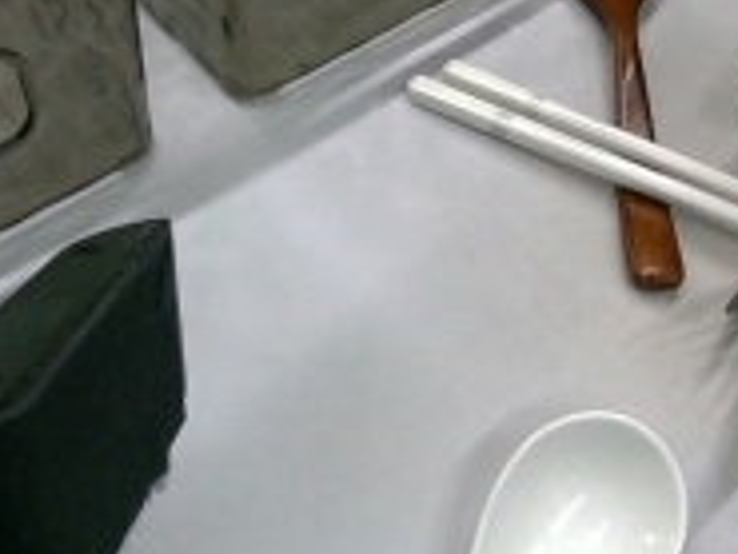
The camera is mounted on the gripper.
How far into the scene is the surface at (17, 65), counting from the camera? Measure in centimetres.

Along the camera's viewing axis, the surface at (17, 65) is 19.7 centimetres out.

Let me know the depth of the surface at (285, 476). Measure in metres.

Along the camera's viewing axis, the surface at (285, 476) is 0.211 metres out.

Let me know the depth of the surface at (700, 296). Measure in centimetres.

The surface at (700, 296) sits 24.8 centimetres from the camera.

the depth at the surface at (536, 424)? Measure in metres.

The surface at (536, 424) has a depth from the camera of 0.223 metres.

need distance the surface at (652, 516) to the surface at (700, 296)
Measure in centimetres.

distance from the surface at (652, 516) to the surface at (700, 296) is roughly 7.7 centimetres

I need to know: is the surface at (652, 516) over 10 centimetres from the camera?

yes

